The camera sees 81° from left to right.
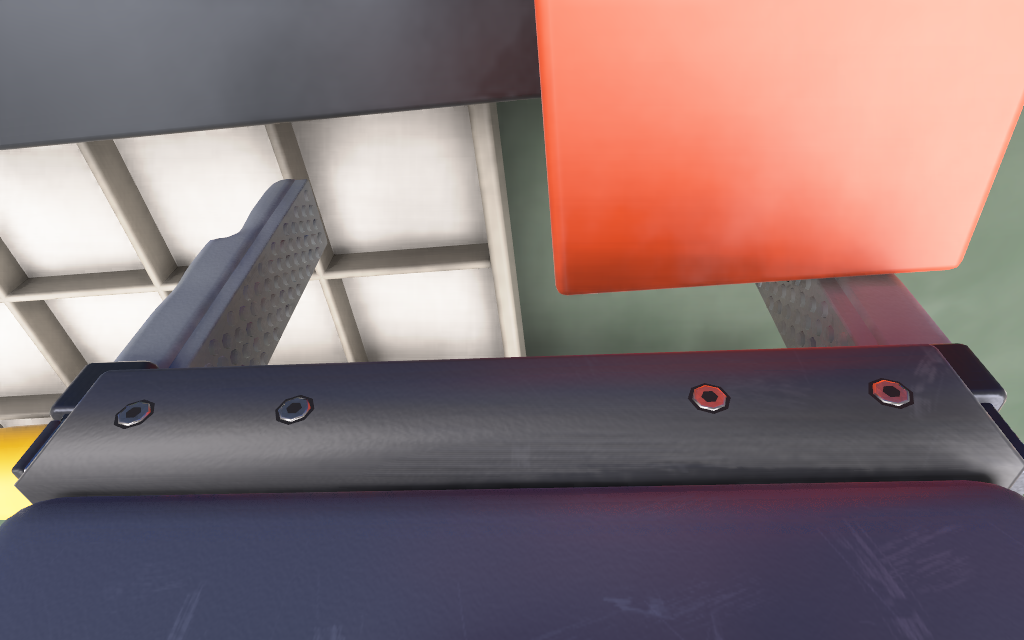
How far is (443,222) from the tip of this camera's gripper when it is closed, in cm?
4.5

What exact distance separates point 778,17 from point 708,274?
41 mm

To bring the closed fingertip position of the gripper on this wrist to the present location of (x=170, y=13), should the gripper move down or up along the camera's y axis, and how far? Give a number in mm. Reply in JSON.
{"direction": "up", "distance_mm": 36}

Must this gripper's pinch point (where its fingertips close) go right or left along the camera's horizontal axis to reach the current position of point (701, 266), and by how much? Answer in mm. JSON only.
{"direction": "right", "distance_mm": 31}

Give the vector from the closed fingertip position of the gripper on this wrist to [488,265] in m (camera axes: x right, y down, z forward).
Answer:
(-0.010, 0.014, 0.033)

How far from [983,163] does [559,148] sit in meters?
0.065

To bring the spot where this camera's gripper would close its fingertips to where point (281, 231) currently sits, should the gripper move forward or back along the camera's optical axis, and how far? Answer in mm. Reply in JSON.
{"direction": "back", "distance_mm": 20}

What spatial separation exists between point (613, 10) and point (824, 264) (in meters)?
0.056

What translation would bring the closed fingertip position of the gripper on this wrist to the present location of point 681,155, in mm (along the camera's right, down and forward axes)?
(24, 6, -68)

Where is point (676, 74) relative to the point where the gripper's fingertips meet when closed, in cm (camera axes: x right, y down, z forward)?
(2.1, -0.3, -7.5)

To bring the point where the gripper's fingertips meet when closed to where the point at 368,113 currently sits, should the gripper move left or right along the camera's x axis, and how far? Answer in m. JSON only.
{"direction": "left", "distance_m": 0.037}

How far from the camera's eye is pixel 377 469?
0.219ft

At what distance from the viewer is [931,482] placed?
6.2 cm

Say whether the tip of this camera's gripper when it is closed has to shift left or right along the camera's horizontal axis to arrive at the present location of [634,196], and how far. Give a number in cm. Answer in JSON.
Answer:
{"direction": "right", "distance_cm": 1.7}

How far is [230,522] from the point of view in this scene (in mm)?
62

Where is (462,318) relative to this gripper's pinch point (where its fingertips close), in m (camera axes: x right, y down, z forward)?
(-0.021, 0.031, 0.061)

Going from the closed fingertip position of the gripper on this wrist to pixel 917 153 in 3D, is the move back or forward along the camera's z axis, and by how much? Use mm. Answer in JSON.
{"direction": "back", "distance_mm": 69}

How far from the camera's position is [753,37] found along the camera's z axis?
8.3 centimetres

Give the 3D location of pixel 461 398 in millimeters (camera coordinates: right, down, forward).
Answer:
(-6, 10, 74)

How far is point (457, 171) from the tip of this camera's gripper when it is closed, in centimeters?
3.6
